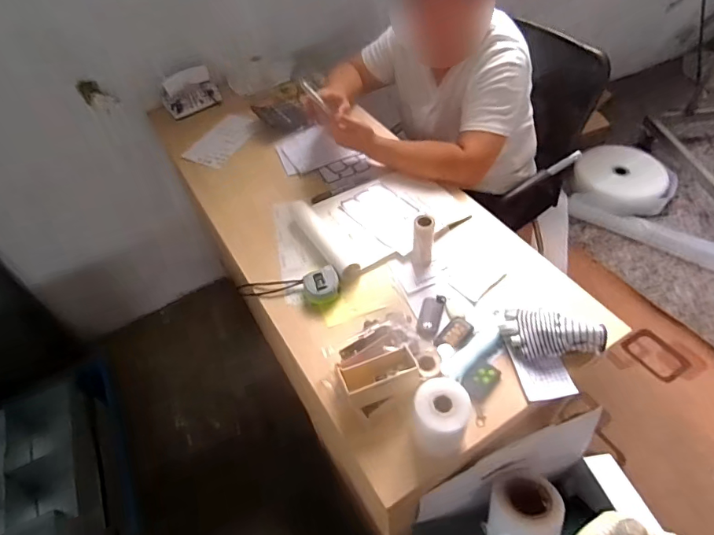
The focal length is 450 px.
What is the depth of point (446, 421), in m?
0.58
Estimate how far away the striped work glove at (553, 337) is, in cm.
72.4
